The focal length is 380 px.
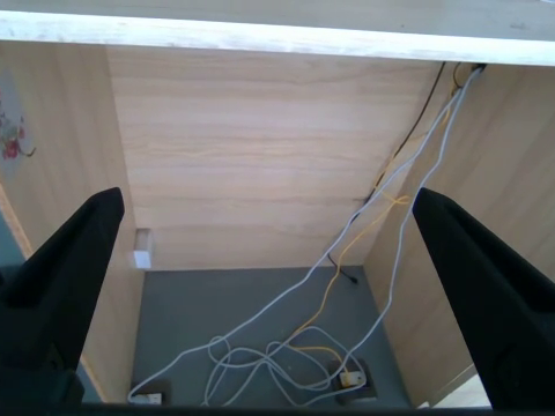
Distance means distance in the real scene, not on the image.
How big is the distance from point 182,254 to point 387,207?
61.8 centimetres

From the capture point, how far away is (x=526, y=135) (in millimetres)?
746

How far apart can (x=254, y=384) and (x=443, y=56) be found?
3.217 feet

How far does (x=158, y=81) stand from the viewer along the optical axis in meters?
0.77

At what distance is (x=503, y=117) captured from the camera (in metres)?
0.79

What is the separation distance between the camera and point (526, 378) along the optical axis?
0.09 metres

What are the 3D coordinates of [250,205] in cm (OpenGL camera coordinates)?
(-7.4, 0.3, -106.2)

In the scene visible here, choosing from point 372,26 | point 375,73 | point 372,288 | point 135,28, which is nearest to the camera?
point 135,28

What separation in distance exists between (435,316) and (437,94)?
1.711 feet

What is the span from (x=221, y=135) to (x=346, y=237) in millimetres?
542

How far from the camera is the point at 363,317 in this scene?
1.21m

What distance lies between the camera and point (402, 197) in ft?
3.61

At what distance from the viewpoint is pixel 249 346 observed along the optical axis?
3.611ft

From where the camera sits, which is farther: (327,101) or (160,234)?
(160,234)

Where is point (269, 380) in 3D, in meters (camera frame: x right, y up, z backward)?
(-0.021, -0.472, -1.051)

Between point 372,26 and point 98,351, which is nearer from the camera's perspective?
point 372,26

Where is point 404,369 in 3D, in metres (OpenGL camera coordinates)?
(0.350, -0.452, -1.112)

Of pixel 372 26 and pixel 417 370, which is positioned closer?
pixel 372 26

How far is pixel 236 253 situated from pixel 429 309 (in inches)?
21.73

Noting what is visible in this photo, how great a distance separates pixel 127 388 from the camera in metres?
0.93

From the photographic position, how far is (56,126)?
44.0 cm

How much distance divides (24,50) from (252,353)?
3.068ft

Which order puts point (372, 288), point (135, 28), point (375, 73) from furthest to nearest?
point (372, 288) > point (375, 73) > point (135, 28)
